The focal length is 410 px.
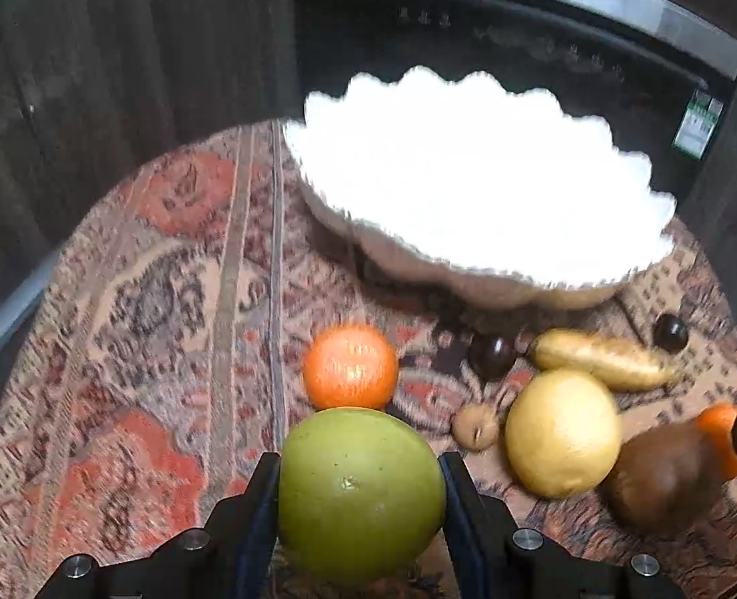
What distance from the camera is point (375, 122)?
336 millimetres

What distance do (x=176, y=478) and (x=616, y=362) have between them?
24.2 centimetres

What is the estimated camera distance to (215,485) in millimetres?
169

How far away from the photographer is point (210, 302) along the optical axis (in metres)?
0.246

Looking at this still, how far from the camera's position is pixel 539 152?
0.342 meters

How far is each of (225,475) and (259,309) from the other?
0.105 m

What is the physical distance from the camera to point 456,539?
0.082m

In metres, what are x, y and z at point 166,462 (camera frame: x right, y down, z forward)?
(-0.102, 0.079, 0.175)

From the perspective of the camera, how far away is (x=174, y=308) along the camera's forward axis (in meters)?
0.242

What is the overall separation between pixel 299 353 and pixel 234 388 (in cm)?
4.1

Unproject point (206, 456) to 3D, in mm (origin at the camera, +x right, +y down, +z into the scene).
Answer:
(-80, 75, 179)

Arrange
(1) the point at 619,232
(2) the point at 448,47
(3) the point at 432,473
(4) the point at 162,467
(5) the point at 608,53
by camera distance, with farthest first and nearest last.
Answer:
(2) the point at 448,47 > (5) the point at 608,53 > (1) the point at 619,232 > (4) the point at 162,467 > (3) the point at 432,473

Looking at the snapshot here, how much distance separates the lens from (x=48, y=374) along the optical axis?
8.06 inches

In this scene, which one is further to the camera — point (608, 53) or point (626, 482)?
point (608, 53)

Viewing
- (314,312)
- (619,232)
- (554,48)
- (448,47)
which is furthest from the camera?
(448,47)

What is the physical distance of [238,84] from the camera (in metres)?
0.535

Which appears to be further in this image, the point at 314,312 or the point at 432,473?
the point at 314,312

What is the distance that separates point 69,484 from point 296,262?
0.198 m

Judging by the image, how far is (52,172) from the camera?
0.323 meters

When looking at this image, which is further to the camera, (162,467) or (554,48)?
(554,48)

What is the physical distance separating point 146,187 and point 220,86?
0.256 metres

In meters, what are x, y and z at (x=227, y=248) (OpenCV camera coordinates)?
(-0.100, -0.039, 0.280)

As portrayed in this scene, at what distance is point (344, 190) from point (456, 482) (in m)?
0.228
